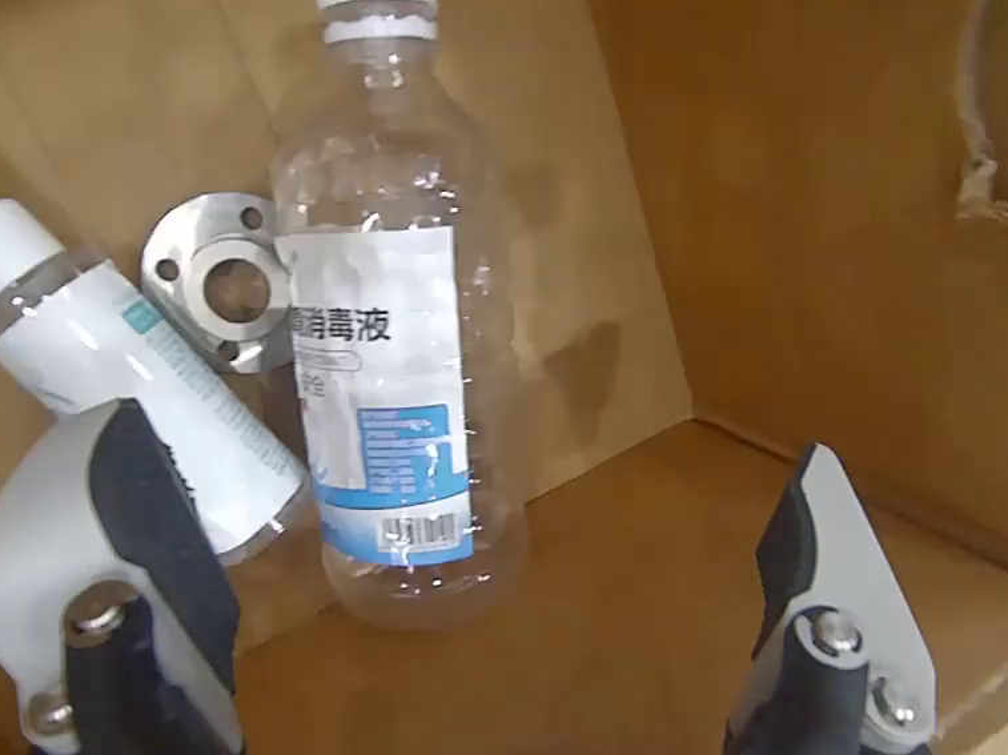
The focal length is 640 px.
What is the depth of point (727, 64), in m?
0.174
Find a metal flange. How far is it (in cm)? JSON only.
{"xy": [221, 278], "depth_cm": 20.0}
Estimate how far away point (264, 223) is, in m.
0.198
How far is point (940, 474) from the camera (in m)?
0.166
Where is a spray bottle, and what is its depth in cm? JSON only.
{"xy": [93, 334], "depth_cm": 16.9}
